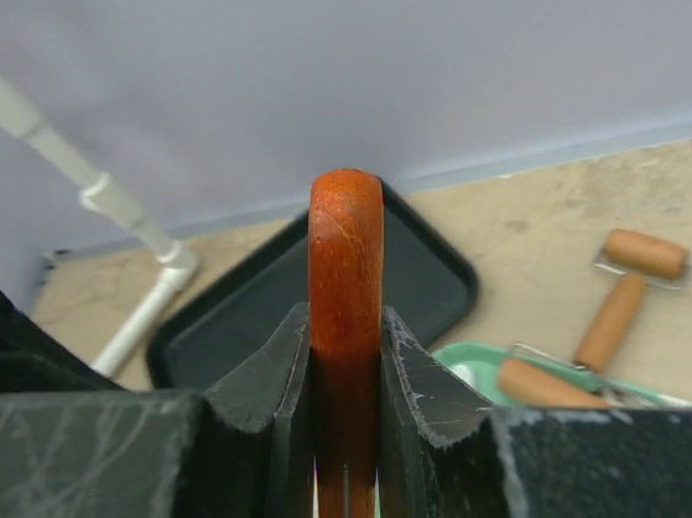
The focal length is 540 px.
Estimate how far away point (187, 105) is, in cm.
59.9
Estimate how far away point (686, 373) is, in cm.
40.3
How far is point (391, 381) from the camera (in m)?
0.090
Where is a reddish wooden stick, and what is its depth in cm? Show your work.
Pixel: (347, 220)
Endpoints: (312, 343), (379, 343)
Apparent size = 379 - 312 = 67 px
Actual size ~ 1.3 cm
Distance from the camera = focal length * actual size / apparent size = 540 * 1.3 / 67 = 10.5 cm
